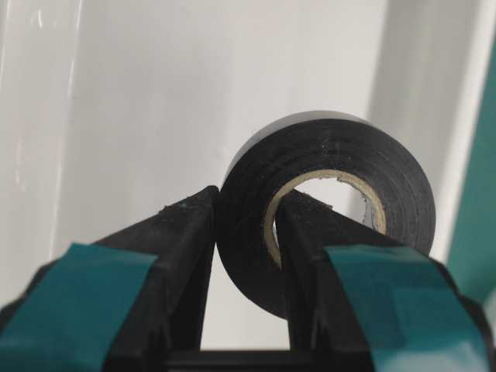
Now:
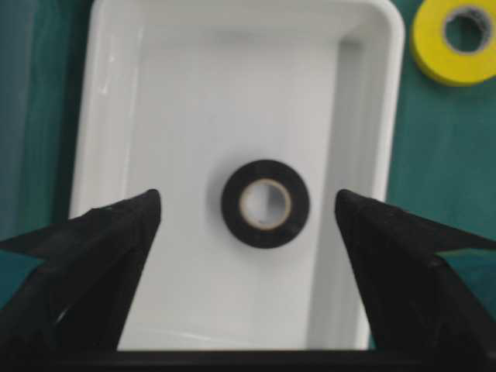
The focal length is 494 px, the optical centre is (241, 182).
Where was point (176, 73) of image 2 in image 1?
out of view
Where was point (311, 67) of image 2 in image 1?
out of view
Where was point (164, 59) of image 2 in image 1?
out of view
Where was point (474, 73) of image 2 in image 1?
out of view
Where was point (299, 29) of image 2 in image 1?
out of view
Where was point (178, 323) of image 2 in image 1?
hidden
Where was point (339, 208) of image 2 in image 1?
on the gripper
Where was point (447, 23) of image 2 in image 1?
out of view
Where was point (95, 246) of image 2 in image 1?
on the gripper
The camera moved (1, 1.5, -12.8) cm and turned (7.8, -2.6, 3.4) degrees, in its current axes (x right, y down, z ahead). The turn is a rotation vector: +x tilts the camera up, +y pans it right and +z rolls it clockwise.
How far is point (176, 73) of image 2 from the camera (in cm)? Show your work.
In image 1: out of view, so can't triangulate
Depth by eye ~ 39.6 cm
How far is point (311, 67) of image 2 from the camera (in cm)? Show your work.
In image 1: out of view, so can't triangulate
Depth by eye ~ 38.5 cm
